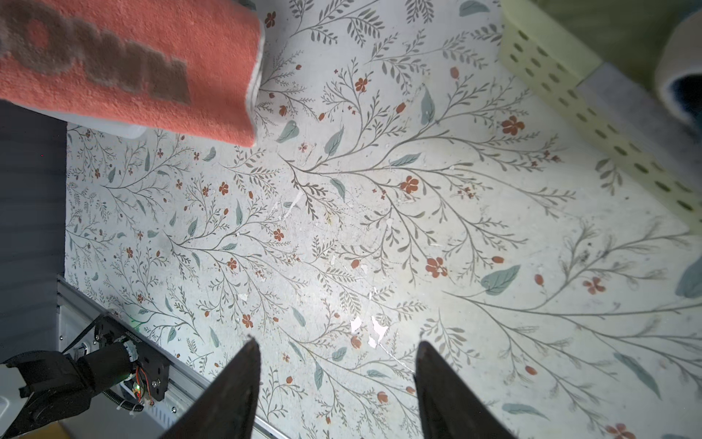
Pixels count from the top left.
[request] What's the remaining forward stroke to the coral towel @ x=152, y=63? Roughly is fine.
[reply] ~17 cm
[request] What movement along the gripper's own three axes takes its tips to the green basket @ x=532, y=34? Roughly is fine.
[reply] 10 cm to the right, 11 cm up, 9 cm forward
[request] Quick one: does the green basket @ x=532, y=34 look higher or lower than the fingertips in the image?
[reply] higher
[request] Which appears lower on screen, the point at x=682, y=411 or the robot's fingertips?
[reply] the point at x=682, y=411
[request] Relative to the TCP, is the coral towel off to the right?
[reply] no
